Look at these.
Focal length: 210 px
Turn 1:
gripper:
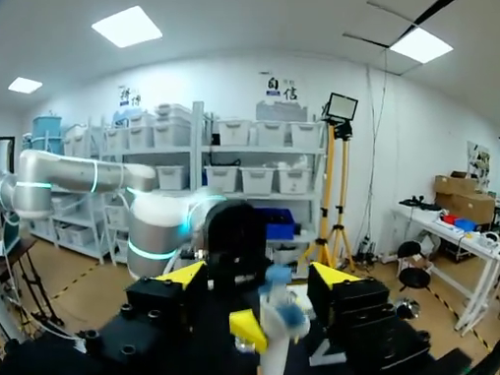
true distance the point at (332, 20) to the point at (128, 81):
2.63 meters
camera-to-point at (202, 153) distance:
1.92 meters
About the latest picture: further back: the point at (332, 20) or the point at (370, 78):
the point at (370, 78)
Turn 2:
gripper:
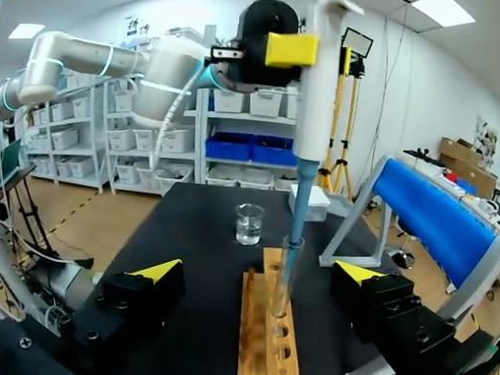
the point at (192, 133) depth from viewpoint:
2.03 meters
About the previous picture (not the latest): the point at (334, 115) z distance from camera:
1.52 meters
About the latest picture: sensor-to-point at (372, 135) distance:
2.21 meters
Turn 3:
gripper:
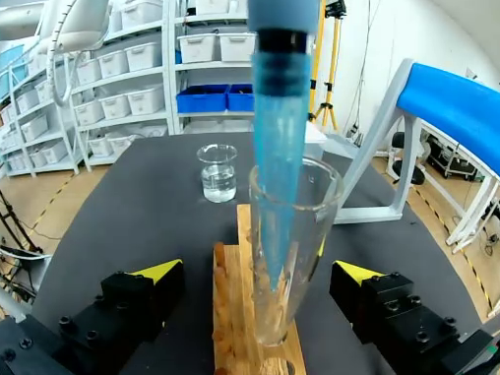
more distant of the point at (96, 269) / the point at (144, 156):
the point at (144, 156)
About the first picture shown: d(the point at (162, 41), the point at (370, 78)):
2.62 meters
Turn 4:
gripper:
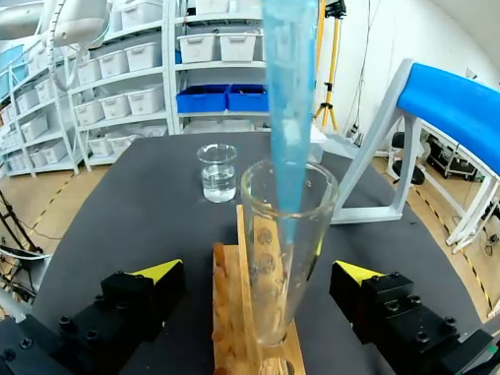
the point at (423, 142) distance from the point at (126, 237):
3.25 meters
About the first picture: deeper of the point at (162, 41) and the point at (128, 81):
the point at (128, 81)
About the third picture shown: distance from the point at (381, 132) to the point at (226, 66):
1.53 meters
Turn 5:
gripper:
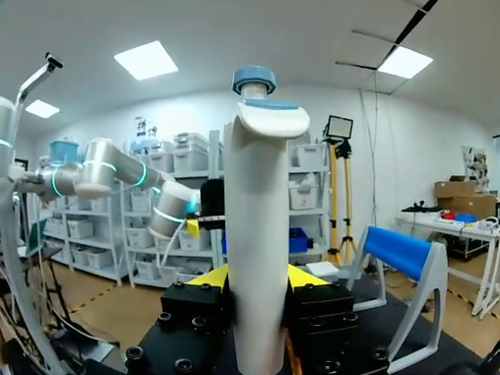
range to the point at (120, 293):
1.88 meters
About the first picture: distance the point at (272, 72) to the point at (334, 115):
1.13 meters
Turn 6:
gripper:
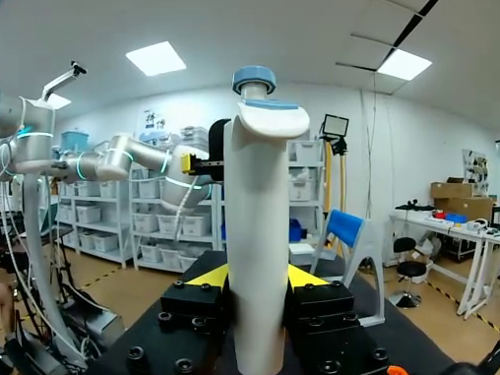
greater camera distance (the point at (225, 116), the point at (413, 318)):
the point at (225, 116)
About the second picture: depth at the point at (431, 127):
2.06 meters
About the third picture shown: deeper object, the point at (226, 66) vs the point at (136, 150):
the point at (226, 66)
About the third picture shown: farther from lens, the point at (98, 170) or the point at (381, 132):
the point at (98, 170)
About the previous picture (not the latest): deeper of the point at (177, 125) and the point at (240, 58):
the point at (177, 125)
